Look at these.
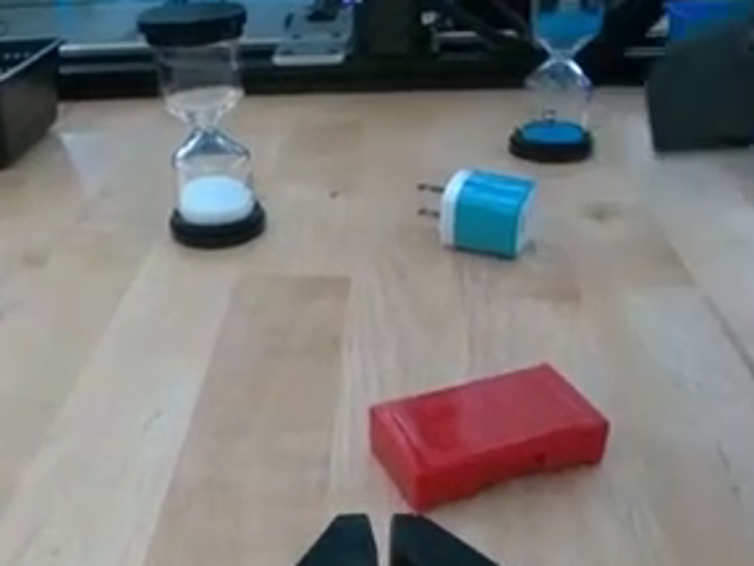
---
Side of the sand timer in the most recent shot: left.
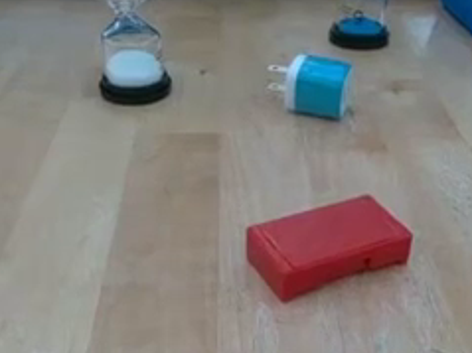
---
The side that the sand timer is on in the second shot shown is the left.
